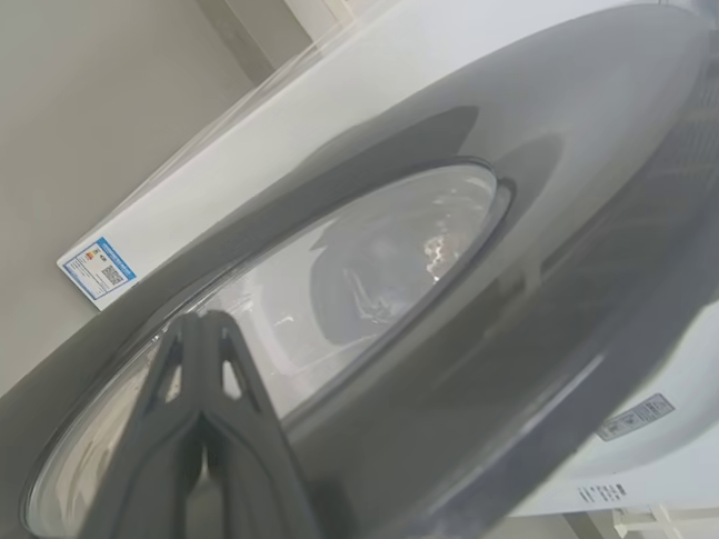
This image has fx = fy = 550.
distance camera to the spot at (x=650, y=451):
59.4 cm
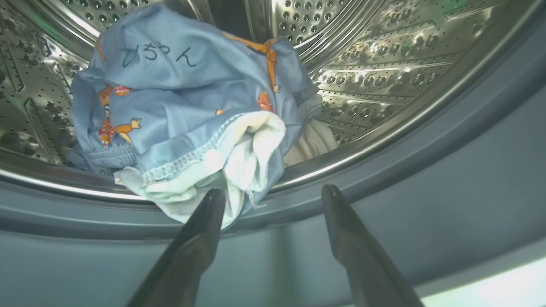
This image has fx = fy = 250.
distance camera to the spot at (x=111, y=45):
15.0 cm
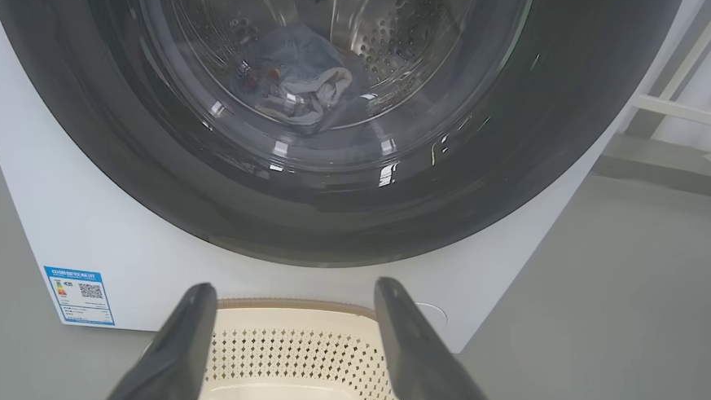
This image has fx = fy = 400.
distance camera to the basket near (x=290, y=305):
47.5 cm
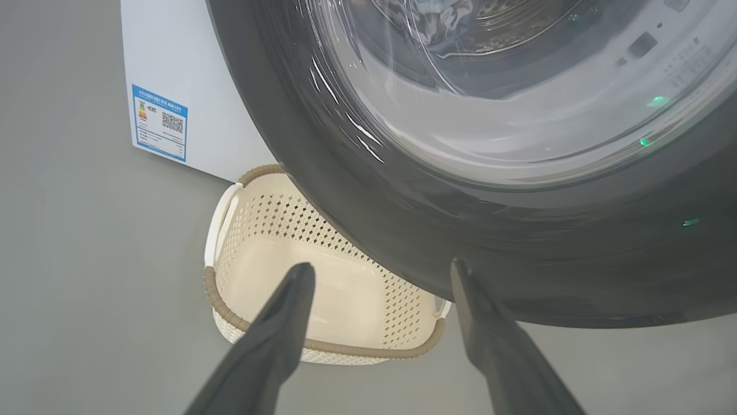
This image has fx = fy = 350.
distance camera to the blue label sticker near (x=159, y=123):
47.2 cm
